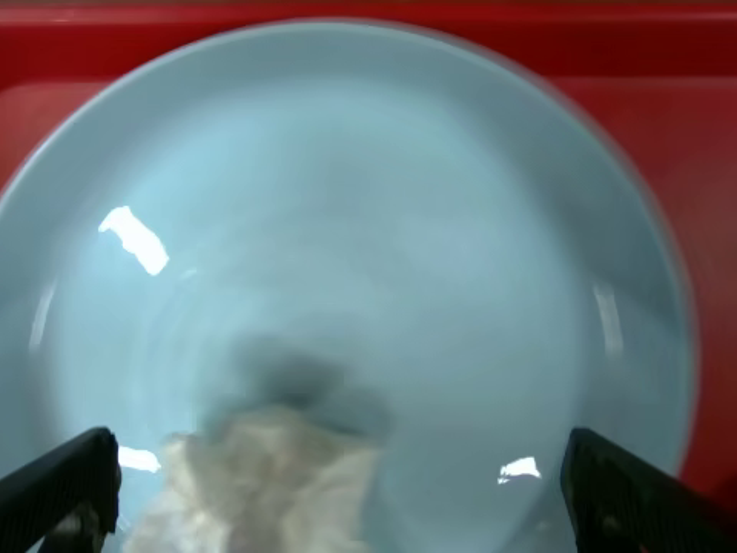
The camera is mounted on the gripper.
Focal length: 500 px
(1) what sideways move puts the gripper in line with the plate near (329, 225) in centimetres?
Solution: left by 0.3 centimeters
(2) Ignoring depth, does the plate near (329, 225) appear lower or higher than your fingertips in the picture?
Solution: higher
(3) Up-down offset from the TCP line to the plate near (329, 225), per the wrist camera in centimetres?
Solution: up by 2.5 centimeters
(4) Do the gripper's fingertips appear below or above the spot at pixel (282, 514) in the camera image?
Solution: above
